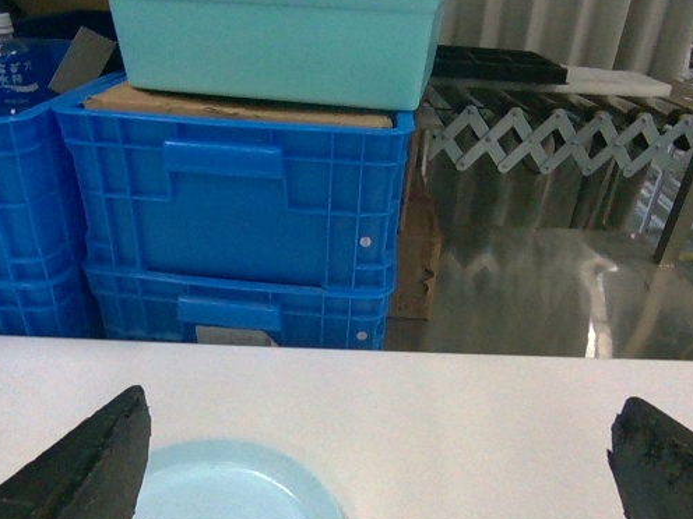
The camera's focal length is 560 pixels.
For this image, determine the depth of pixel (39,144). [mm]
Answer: 486 mm
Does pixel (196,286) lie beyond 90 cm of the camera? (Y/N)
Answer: N
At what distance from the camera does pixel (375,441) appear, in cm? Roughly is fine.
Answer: 44 cm
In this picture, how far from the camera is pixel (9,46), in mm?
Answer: 747 mm
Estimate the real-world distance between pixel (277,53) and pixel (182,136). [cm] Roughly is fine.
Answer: 12 cm
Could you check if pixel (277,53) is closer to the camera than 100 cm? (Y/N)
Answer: Y
